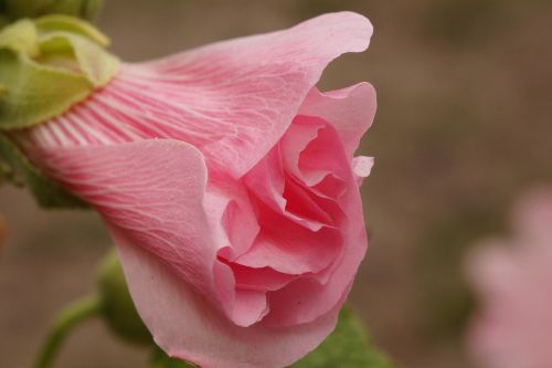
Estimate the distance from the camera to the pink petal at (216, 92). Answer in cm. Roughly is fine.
~25 cm
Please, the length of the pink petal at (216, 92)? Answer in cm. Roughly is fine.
~5 cm
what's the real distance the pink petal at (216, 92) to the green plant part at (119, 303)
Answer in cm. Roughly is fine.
~9 cm
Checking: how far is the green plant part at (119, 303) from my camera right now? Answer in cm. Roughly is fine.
~33 cm
